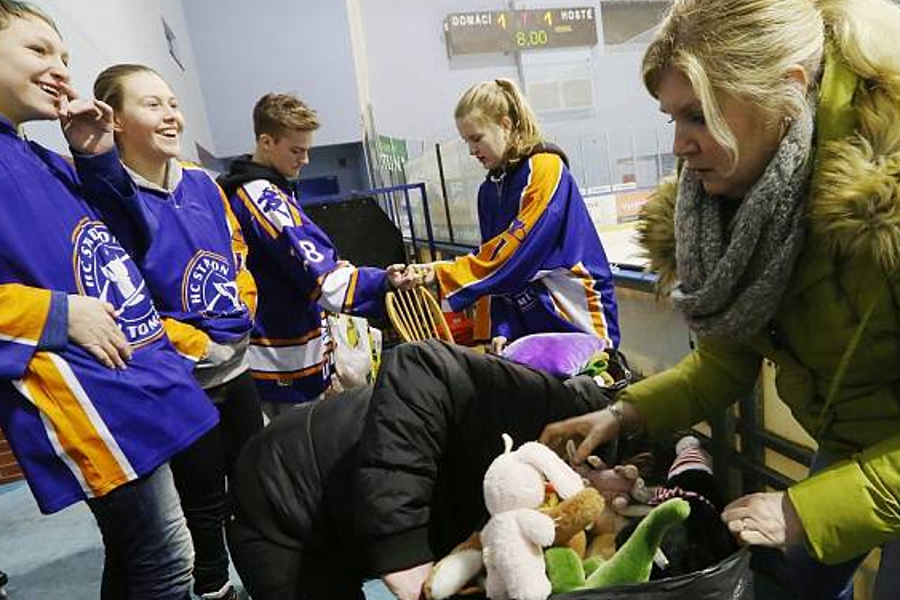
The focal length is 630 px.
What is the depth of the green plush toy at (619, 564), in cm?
69.5
